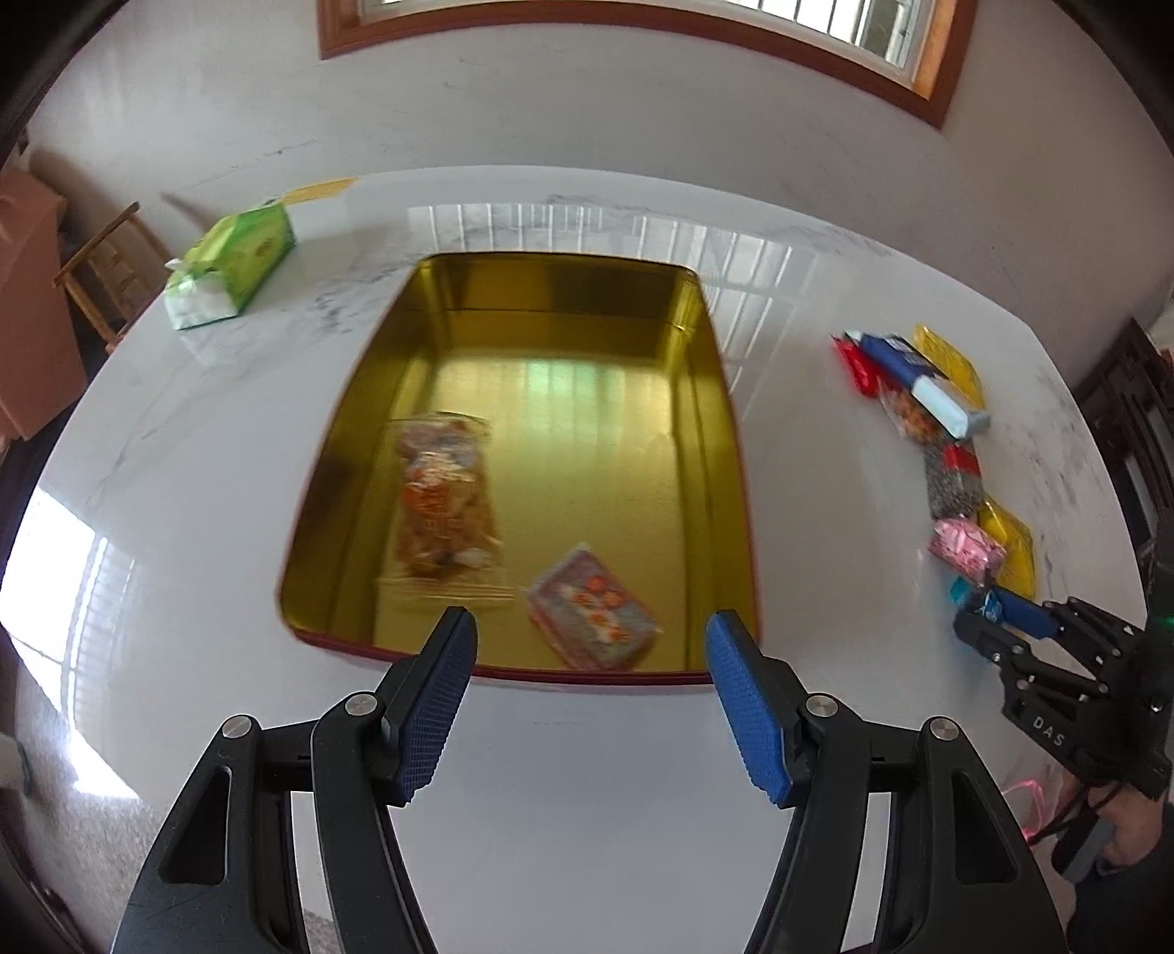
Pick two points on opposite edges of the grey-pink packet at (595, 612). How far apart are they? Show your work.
True span ≈ 3.6 cm
Edges: (556, 650), (623, 587)
Span in the image = √((623 - 556)² + (650 - 587)²) = 92 px
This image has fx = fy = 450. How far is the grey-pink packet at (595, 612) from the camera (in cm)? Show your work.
Depth = focal length × true span / span in the image = 450 × 3.6 / 92 = 17.6 cm
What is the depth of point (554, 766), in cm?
15.9
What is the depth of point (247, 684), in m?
0.16
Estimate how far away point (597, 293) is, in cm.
27.1
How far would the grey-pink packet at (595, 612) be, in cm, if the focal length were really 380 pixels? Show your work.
Depth = focal length × true span / span in the image = 380 × 3.6 / 92 = 14.9 cm
